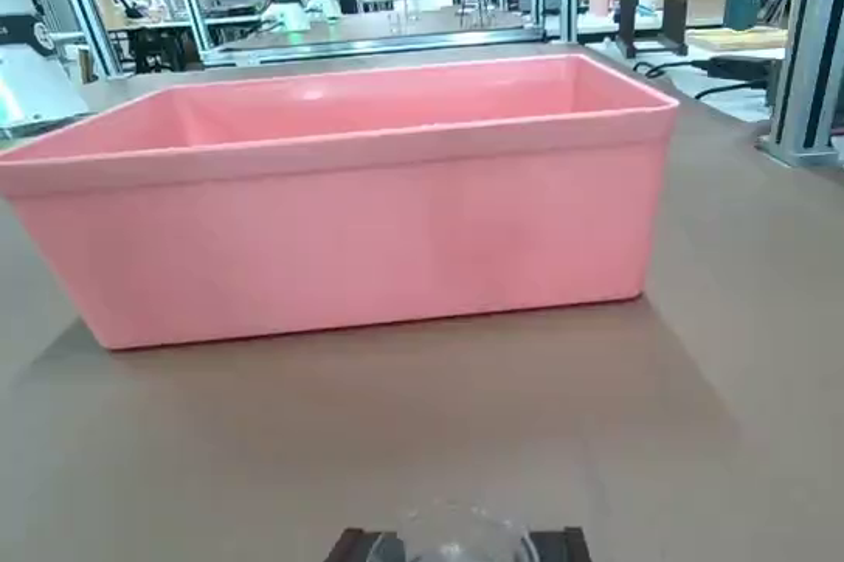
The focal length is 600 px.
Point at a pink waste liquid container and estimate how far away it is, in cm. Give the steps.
Pixel: (356, 224)
Endpoints: (26, 228), (663, 171)
Apparent size = √((663 − 26)² + (228 − 171)²) = 640 px
True size ≈ 30.0 cm
Depth = focal length × true size ÷ apparent size = 600 × 30.0 ÷ 640 = 28.1 cm
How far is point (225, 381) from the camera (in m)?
0.292
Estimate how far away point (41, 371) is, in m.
0.309
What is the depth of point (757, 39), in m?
1.292
